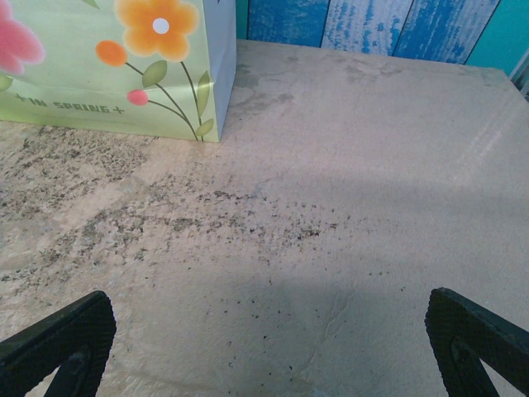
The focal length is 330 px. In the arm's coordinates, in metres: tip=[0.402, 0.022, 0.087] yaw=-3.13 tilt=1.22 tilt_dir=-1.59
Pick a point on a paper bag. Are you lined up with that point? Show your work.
Paper bag: at (131, 66)
Where the gripper would land, going straight down: (254, 374)
Gap right in the image: about -0.086 m
Gap up in the image: about 0.153 m
Image right, in the arm's axes = (cos(yaw), sin(yaw)) = (cos(-3.13), sin(-3.13)) = (-1.000, -0.012)
Image up, in the arm's axes = (-sin(yaw), cos(yaw)) = (0.012, -1.000)
Move = gap right * image right + gap up * image up = -0.086 * (-1.000, -0.012) + 0.153 * (0.012, -1.000) = (0.088, -0.152) m
New position = tip + move = (0.402, 0.022) + (0.088, -0.152) = (0.490, -0.130) m
Distance to move = sqrt(0.088^2 + (-0.152)^2) = 0.176 m
Lined up (within 0.02 m)? 0.176 >= 0.02, so no
